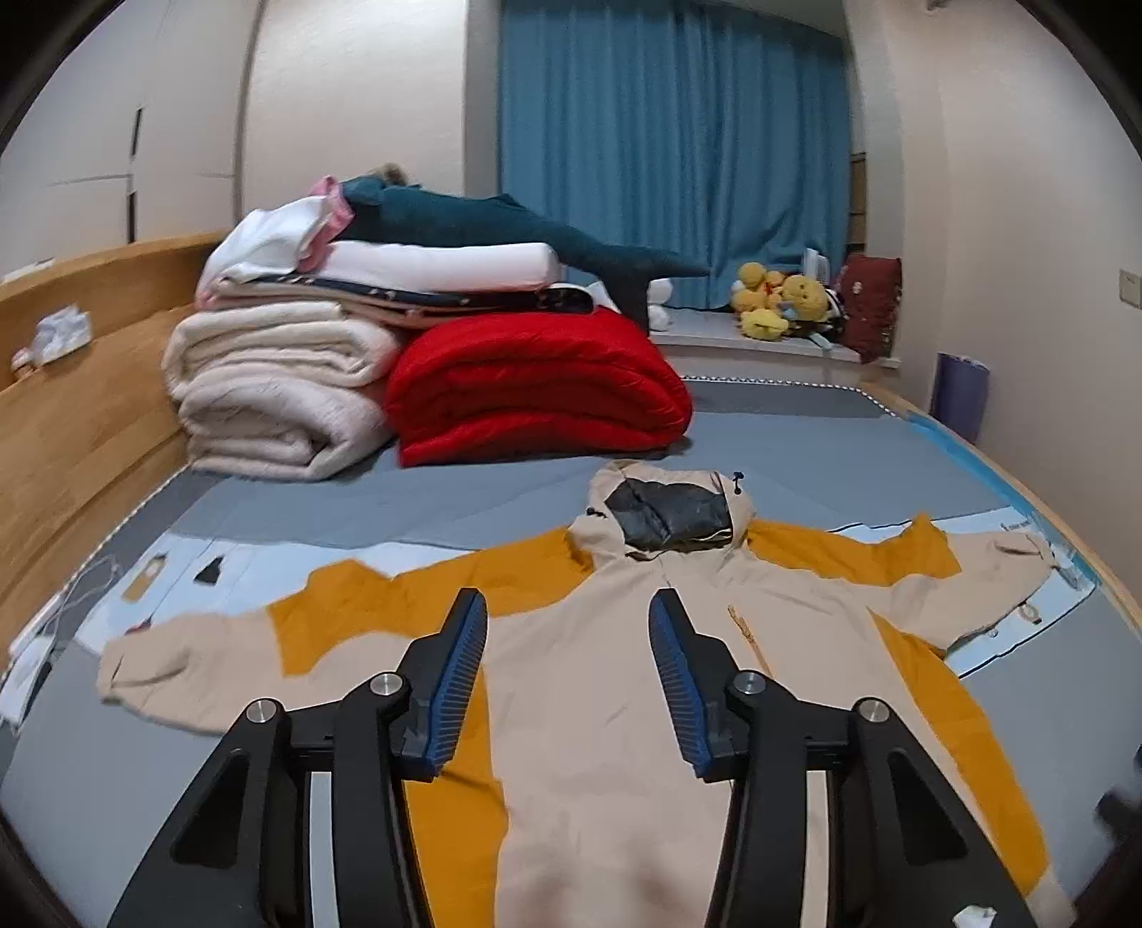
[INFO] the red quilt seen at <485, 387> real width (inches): 10.4
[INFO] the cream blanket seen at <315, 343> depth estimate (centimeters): 73.9
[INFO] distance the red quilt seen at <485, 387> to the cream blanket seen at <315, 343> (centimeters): 37.5
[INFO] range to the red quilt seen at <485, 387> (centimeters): 75.2
